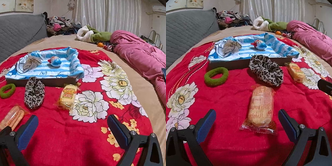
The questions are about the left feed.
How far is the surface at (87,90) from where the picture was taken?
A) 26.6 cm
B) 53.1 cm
A)
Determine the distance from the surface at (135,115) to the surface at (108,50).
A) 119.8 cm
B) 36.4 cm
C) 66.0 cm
C)
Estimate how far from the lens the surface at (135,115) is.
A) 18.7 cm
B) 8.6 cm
A)
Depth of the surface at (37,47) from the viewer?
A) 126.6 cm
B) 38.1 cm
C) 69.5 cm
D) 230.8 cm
C)
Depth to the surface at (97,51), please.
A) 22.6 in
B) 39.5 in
A)
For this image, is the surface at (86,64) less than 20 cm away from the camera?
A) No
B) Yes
A)
